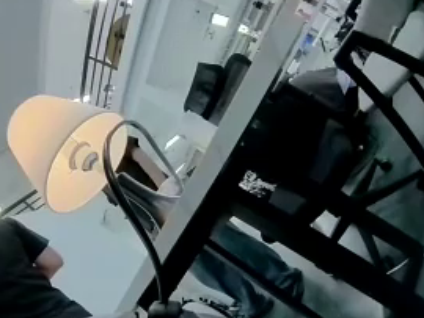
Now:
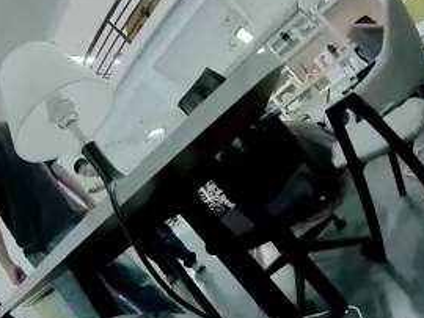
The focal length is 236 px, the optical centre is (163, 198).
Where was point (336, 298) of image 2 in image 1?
[410, 244]
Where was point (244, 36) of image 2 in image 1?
[219, 21]
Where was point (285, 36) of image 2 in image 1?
[258, 5]
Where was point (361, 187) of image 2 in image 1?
[397, 121]
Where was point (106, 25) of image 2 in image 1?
[88, 61]
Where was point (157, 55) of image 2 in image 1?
[146, 70]
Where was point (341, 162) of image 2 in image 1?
[367, 104]
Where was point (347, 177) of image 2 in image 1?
[378, 117]
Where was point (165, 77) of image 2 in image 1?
[161, 88]
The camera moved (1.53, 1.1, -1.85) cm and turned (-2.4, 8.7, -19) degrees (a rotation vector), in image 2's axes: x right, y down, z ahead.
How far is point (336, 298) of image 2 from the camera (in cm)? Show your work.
Match in image 1: (410, 244)
Lens distortion: too large to triangulate
Depth by eye ≈ 65.9 cm
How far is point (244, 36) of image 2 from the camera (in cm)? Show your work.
Match in image 1: (219, 21)
Lens distortion: too large to triangulate
Depth by eye ≈ 350.8 cm
